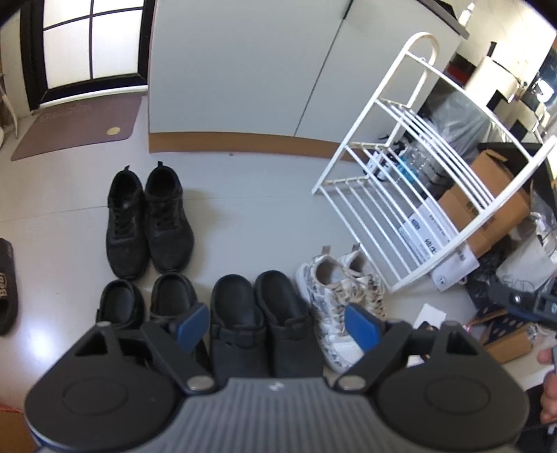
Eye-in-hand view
Distance from camera: which is greater, the surface at <173, 101> or the surface at <176, 43>? Answer: the surface at <173, 101>
Checking: how far is the surface at <368, 207> from my camera right now? Answer: 90.1 cm
The surface at <256, 25> or the surface at <152, 166>, farther from camera? Answer: the surface at <152, 166>
What distance separates the surface at <260, 82> from the camera? Answer: 64.1 cm
distance from the surface at <173, 101> to the surface at <256, 25>? Answer: 31.9 cm
